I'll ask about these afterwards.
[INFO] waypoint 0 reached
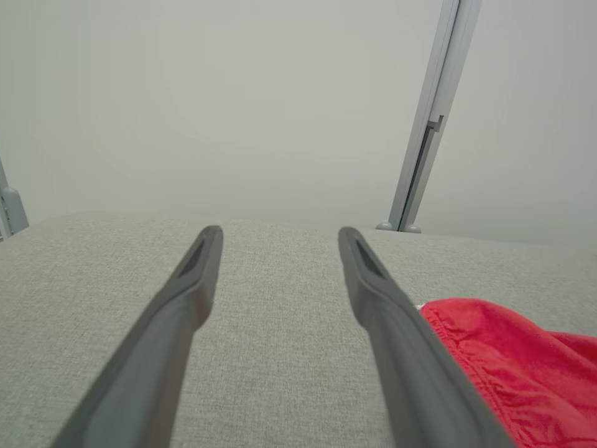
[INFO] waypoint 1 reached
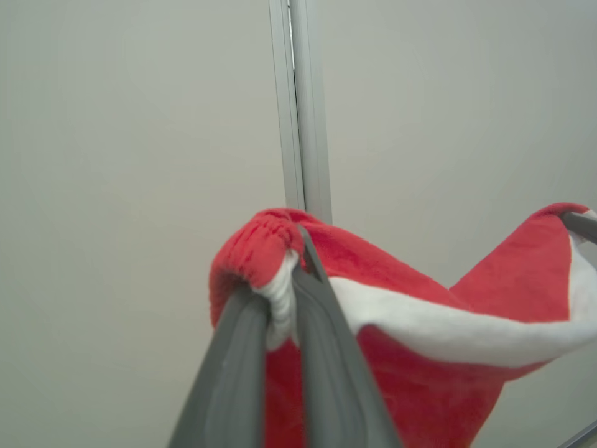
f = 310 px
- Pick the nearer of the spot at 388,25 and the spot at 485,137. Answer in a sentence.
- Checking the spot at 388,25 against the spot at 485,137, the one with less depth is the spot at 388,25.
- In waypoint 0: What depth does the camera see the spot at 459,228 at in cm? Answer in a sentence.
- The camera sees the spot at 459,228 at a depth of 78 centimeters.
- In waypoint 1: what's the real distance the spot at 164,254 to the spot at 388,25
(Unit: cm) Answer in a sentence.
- The Euclidean distance from the spot at 164,254 to the spot at 388,25 measures 45 centimeters.
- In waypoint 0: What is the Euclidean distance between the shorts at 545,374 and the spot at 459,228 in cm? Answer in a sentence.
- As the crow flies, the shorts at 545,374 to the spot at 459,228 is 61 centimeters.
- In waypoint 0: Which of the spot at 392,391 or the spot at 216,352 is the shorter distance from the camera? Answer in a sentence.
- Of the spot at 392,391 and the spot at 216,352, the one in front from the camera's view is the spot at 392,391.
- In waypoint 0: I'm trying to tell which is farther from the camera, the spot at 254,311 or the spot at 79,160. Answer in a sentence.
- Depth comparison of the spot at 254,311 and the spot at 79,160: the farther is the spot at 79,160.
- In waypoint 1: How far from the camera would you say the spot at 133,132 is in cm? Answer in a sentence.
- The depth of the spot at 133,132 is 34 centimeters.
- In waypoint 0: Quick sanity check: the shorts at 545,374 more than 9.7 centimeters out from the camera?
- Yes
